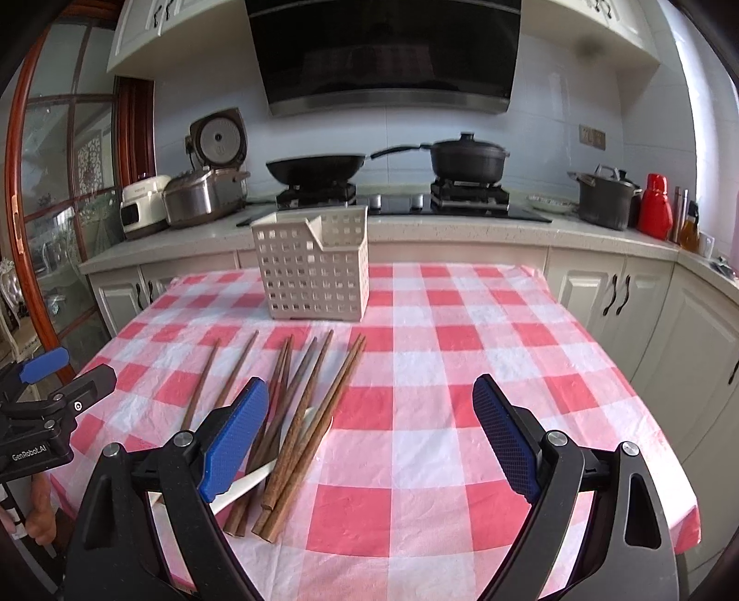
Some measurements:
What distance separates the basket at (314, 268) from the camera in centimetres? 36.5
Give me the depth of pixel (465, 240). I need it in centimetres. 55.5
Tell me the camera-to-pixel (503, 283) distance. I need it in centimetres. 49.5
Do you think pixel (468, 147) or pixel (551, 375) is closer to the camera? pixel (551, 375)
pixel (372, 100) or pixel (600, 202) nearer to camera pixel (600, 202)
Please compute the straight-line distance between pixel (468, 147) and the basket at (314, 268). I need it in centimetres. 57.0
